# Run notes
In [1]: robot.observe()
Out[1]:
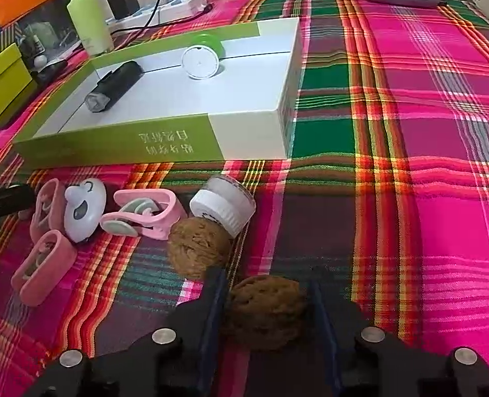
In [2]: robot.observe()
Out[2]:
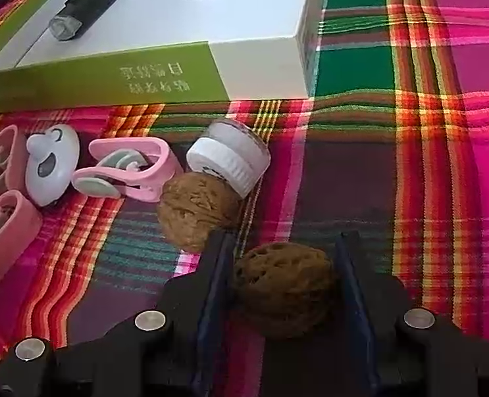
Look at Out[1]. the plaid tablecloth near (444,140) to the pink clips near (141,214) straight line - 7.0 inches
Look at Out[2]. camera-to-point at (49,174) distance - 6.6 inches
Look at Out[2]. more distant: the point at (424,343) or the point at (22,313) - The point at (22,313)
